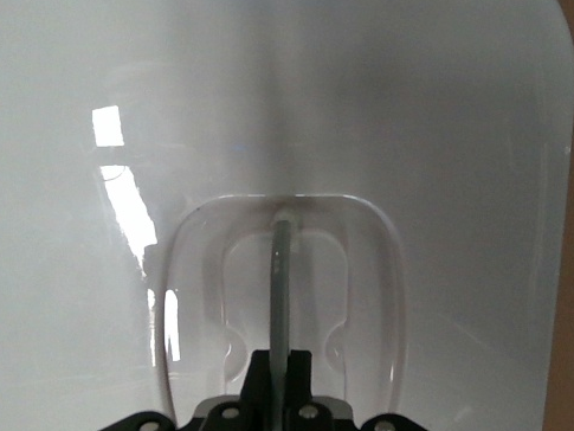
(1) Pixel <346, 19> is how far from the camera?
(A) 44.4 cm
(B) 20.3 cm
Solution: B
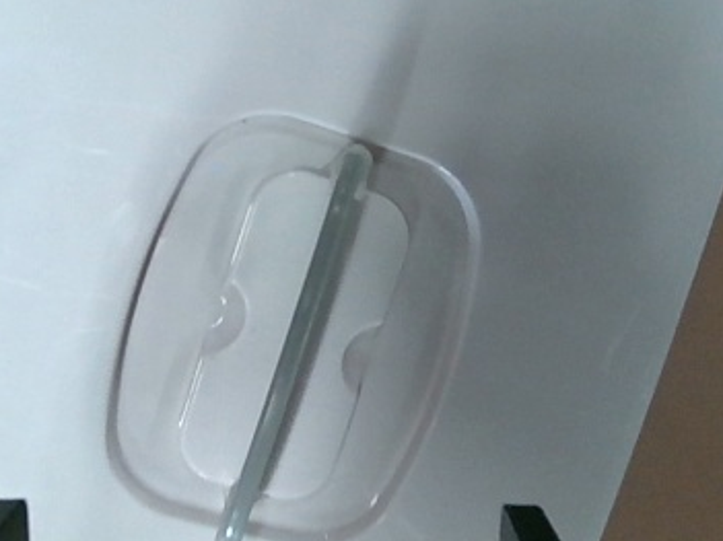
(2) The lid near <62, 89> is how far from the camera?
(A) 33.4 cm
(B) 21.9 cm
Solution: B
